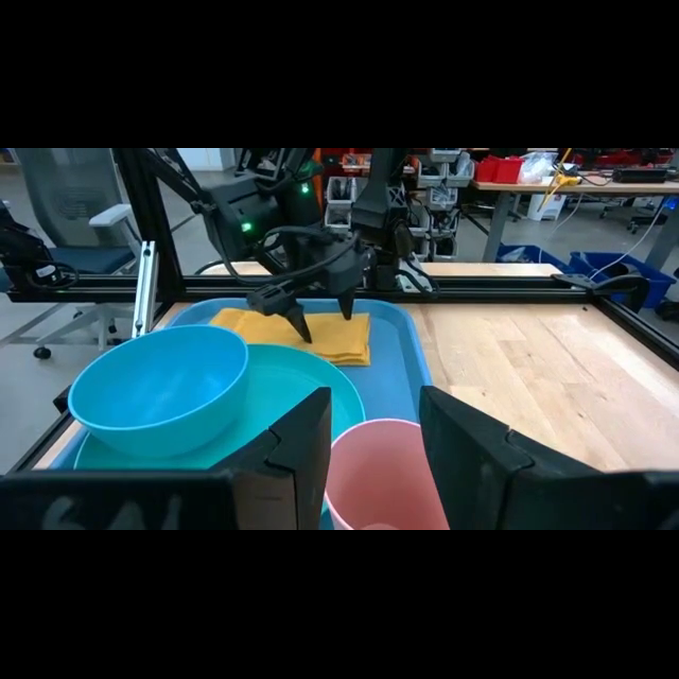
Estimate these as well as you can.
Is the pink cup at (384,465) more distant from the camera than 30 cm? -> No
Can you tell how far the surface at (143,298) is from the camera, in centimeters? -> About 50.9 cm
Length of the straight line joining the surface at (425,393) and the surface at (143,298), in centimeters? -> About 52.6 cm
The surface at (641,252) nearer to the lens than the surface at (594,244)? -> Yes
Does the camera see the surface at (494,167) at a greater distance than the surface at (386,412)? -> Yes
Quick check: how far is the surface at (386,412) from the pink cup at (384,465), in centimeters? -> About 14.3 cm
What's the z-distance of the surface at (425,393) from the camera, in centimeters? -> About 9.9 cm
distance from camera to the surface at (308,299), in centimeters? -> About 54.6 cm
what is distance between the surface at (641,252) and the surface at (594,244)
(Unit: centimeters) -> About 47.9 cm
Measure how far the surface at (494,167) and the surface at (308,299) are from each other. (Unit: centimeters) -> About 190.3 cm
